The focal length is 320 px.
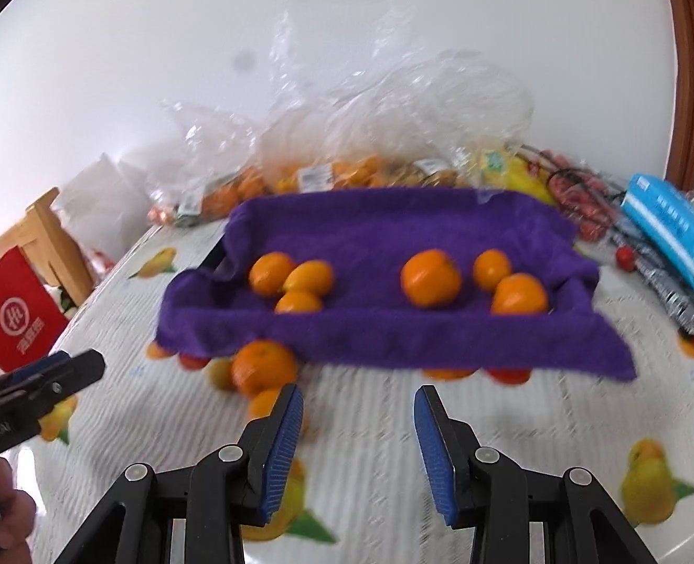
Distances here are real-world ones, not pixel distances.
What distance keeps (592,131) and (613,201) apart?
178 millimetres

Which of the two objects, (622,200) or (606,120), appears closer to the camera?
(622,200)

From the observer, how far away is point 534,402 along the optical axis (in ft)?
0.561

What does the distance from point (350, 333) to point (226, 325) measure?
9.2 centimetres

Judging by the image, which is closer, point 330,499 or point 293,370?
point 330,499

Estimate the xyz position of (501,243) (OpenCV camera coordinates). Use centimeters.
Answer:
(15.4, -4.2, 29.8)

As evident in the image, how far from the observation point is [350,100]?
0.327m

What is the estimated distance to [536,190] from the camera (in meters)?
0.348

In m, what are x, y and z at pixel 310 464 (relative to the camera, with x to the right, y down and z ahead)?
(-0.022, 0.105, 0.166)

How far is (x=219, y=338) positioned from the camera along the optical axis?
229mm

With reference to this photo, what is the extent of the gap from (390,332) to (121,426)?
225 mm

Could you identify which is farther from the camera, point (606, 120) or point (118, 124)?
point (118, 124)

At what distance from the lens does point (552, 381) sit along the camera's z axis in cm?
17.9

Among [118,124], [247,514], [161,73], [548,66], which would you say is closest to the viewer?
[247,514]

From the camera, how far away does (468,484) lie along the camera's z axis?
0.208ft

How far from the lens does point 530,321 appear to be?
179 mm

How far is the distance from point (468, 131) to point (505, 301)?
0.224 m

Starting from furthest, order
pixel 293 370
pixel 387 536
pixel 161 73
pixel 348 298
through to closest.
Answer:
pixel 161 73 > pixel 348 298 > pixel 293 370 > pixel 387 536

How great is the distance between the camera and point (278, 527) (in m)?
0.133

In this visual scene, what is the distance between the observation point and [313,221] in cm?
37.0

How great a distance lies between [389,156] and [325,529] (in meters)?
0.408

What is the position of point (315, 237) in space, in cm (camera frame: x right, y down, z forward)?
(-3.5, -4.9, 35.1)

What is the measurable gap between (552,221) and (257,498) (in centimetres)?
34.6
